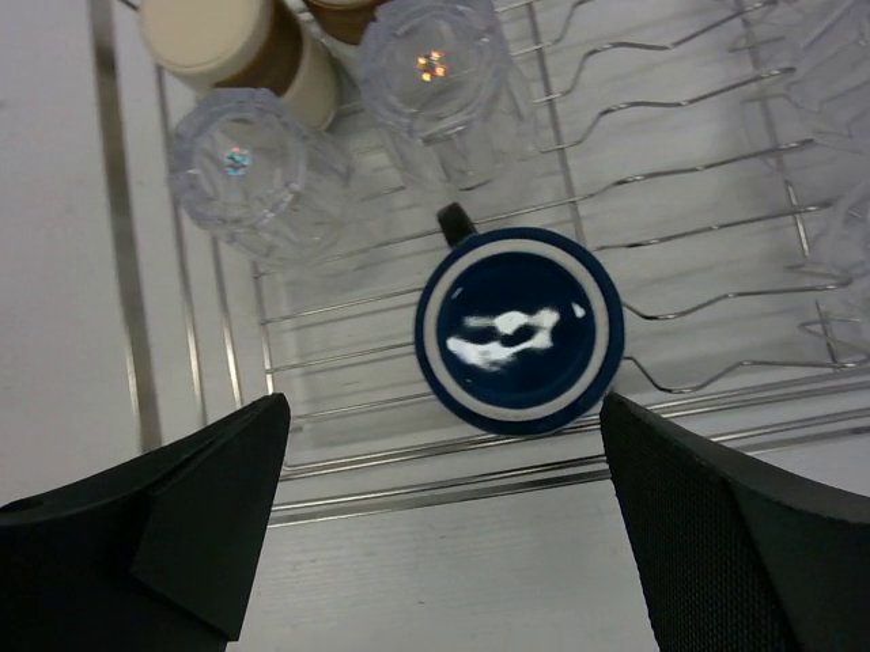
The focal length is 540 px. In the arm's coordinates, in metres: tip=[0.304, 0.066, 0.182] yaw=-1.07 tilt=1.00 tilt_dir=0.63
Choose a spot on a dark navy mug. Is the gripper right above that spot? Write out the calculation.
Dark navy mug: pixel (518, 322)
Where the gripper would land: (472, 397)
Offset right in the image ≈ 0.018 m
Offset up in the image ≈ 0.029 m
Image right, in the arm's axes = (cos(yaw), sin(yaw)) = (cos(-1.07), sin(-1.07)) = (0.480, -0.877)
Image up, in the arm's axes = (-sin(yaw), cos(yaw)) = (0.877, 0.480)
Move = offset right × image right + offset up × image up = 0.018 × (0.480, -0.877) + 0.029 × (0.877, 0.480) = (0.034, -0.002) m
Goal = tip + move = (0.304, 0.066) + (0.034, -0.002) = (0.338, 0.064) m
Distance to move = √(0.034² + (-0.002)²) = 0.034 m
Lined up (within 0.02 m)? 0.034 ≥ 0.02, so no
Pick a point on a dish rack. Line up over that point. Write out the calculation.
Dish rack: pixel (650, 173)
Where the gripper would land: (472, 397)
Offset right in the image ≈ 0.087 m
Offset up in the image ≈ 0.128 m
Image right, in the arm's axes = (cos(yaw), sin(yaw)) = (cos(-1.07), sin(-1.07)) = (0.480, -0.877)
Image up, in the arm's axes = (-sin(yaw), cos(yaw)) = (0.877, 0.480)
Move = offset right × image right + offset up × image up = 0.087 × (0.480, -0.877) + 0.128 × (0.877, 0.480) = (0.154, -0.015) m
Goal = tip + move = (0.304, 0.066) + (0.154, -0.015) = (0.458, 0.051) m
Distance to move = √(0.154² + (-0.015)²) = 0.155 m
Lined up before the move (within 0.02 m)? 0.155 ≥ 0.02, so no
